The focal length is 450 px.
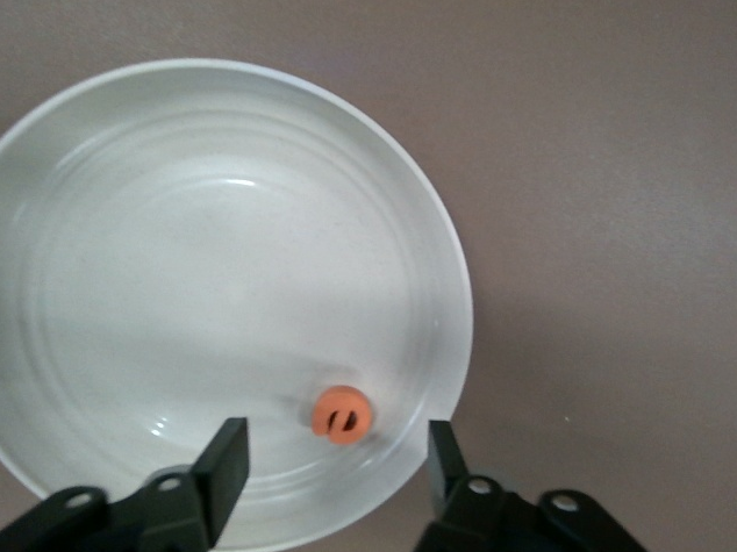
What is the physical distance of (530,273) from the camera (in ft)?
0.668

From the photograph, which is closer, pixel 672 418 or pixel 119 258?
pixel 119 258

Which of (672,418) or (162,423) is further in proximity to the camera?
(672,418)

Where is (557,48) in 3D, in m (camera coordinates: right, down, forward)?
(0.079, -0.096, 0.187)

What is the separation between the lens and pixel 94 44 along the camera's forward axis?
0.175 metres

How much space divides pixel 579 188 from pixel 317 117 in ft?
0.388

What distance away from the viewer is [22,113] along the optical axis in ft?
0.584

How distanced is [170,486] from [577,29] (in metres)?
0.220

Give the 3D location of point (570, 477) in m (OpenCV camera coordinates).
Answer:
(0.101, 0.101, 0.224)

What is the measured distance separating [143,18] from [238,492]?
0.180 metres

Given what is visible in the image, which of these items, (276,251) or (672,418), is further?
(672,418)

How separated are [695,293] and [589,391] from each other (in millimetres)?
68

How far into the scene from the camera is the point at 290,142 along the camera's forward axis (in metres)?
0.176

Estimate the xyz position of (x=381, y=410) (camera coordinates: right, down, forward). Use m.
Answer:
(0.006, 0.060, 0.199)

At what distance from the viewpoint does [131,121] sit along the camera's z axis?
0.547ft

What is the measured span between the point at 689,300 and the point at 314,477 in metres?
0.195

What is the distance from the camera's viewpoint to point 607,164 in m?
0.197

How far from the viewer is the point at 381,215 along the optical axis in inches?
7.15

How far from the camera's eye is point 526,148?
0.636 feet

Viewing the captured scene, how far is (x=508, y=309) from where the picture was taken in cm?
20.6

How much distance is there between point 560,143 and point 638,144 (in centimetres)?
3.6
